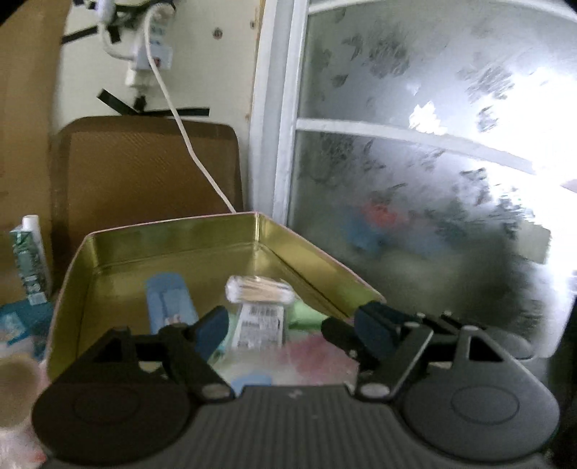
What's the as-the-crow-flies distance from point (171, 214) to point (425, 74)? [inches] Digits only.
18.0
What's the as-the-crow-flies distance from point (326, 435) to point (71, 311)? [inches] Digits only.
10.7
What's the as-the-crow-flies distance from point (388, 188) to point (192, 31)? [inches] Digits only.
17.7
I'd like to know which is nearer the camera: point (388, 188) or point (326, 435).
point (326, 435)
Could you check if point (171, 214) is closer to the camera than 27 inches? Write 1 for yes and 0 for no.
1
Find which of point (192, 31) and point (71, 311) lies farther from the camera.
point (192, 31)
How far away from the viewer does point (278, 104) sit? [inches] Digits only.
19.1
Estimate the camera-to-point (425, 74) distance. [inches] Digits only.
11.6
